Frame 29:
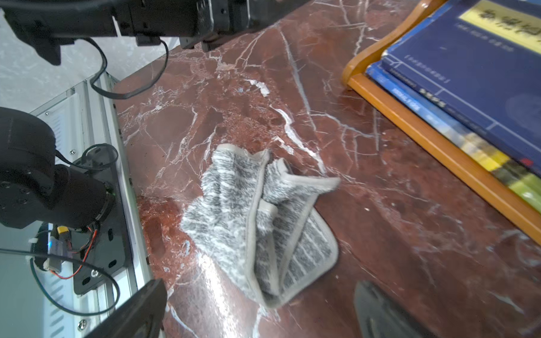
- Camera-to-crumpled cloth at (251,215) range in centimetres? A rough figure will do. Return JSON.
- {"value_cm": 19}
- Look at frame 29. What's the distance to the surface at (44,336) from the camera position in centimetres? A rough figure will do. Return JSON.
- {"value_cm": 21}
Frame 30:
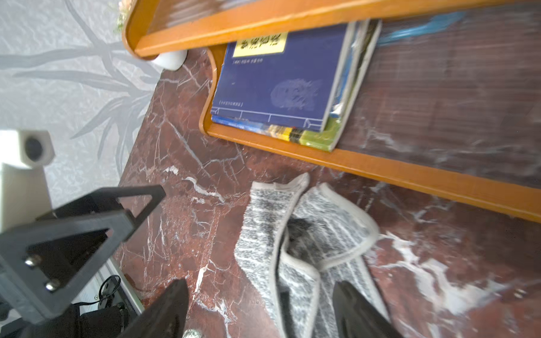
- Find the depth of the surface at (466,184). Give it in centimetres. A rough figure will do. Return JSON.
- {"value_cm": 17}
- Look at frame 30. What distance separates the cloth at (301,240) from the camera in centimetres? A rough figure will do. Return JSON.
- {"value_cm": 22}
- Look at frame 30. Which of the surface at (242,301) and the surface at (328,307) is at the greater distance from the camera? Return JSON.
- {"value": "surface at (242,301)"}
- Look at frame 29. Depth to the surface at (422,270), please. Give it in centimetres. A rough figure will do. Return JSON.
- {"value_cm": 19}
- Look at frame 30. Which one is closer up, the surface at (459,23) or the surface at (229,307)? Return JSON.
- {"value": "surface at (459,23)"}
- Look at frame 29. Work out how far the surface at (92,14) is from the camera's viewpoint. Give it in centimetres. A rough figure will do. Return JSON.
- {"value_cm": 13}
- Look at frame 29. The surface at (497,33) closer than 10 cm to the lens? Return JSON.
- {"value": false}
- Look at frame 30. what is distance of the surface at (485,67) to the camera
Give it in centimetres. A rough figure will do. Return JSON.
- {"value_cm": 20}
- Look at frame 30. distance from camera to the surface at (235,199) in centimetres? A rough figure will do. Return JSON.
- {"value_cm": 31}
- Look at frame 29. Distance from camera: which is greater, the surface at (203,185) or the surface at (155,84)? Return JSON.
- {"value": "surface at (155,84)"}
